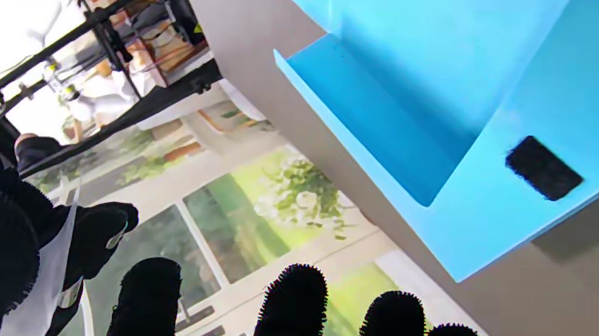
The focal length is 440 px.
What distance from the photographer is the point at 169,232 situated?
0.641 m

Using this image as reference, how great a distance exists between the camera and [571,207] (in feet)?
0.620

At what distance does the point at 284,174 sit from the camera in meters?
0.693

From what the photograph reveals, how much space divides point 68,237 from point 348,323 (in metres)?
0.384

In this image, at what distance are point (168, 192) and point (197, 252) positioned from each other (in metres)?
0.158

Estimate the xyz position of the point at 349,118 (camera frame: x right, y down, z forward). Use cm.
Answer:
(3.4, -3.5, 34.4)

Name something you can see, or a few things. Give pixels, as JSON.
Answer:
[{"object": "label", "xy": [34, 307]}]

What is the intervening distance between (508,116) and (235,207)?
1.647ft

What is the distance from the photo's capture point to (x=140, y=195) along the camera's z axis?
724 mm

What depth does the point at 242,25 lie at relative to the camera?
2.094 ft

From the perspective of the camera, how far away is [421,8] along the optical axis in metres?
0.297

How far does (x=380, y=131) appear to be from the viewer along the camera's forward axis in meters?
0.341

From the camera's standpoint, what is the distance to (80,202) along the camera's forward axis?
29.25 inches

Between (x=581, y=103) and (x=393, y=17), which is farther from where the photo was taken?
(x=393, y=17)

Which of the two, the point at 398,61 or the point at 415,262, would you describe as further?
the point at 415,262

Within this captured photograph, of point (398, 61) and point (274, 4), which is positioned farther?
point (274, 4)

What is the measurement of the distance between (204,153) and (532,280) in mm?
553

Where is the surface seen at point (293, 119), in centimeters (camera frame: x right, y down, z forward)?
(-1.3, -7.0, 66.4)
